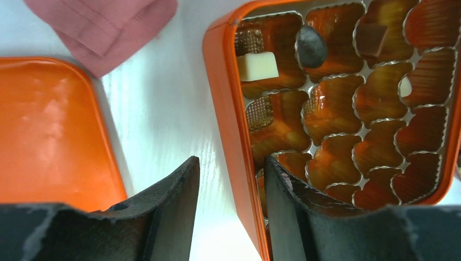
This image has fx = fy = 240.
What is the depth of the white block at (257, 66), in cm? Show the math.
Actual size ~ 1.5 cm
Edge pixels: (255, 53), (259, 79)
Size in the image = sqrt((259 - 255)**2 + (79 - 53)**2) = 26 px
Distance from the camera = focal length * actual size / size in the image = 240 * 1.5 / 26 = 13.8 cm
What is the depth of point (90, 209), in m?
0.166
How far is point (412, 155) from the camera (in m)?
0.204
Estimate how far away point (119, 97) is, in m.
0.155
